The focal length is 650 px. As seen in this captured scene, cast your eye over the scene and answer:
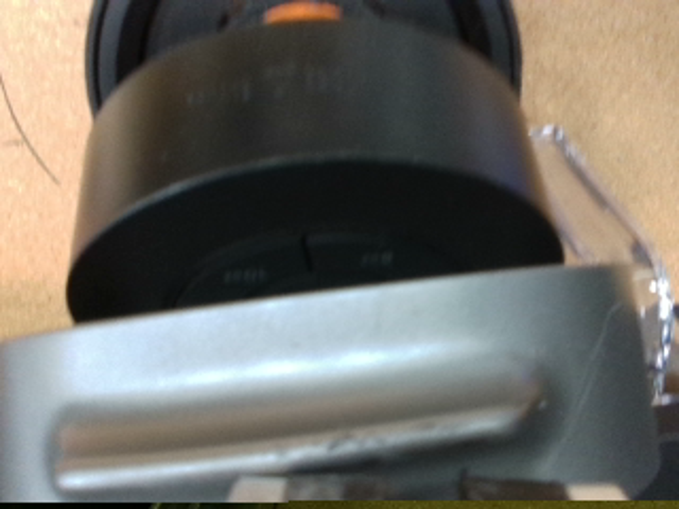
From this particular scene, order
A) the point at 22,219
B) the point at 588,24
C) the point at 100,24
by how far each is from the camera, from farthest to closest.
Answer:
the point at 22,219
the point at 588,24
the point at 100,24

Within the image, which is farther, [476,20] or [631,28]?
[631,28]

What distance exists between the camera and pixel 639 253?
0.795 feet

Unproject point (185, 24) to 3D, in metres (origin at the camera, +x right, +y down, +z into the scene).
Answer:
(-0.045, -0.062, 0.178)

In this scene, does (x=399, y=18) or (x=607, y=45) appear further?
(x=607, y=45)

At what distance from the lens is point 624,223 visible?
25.5cm

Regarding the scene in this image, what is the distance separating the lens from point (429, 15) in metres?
0.180

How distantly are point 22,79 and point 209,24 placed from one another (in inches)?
13.15

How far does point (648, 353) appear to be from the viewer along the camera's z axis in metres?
0.239

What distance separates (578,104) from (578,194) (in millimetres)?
225

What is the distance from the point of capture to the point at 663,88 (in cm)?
47.3

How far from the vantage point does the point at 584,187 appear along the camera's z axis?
28.2 centimetres

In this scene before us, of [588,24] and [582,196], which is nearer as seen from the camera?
[582,196]

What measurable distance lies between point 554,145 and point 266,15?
18.9 centimetres

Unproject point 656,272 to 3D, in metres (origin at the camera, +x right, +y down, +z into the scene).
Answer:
(0.111, 0.007, 0.238)

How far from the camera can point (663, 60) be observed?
46.2 centimetres

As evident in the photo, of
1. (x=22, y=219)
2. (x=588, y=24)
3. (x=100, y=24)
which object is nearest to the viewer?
(x=100, y=24)

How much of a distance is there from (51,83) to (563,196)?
14.01 inches

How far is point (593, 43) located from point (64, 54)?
14.22 inches

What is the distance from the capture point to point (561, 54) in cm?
45.6

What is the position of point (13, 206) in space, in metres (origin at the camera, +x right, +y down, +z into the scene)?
(-0.258, -0.036, 0.502)

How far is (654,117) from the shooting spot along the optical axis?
1.594ft

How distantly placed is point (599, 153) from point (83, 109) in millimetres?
382
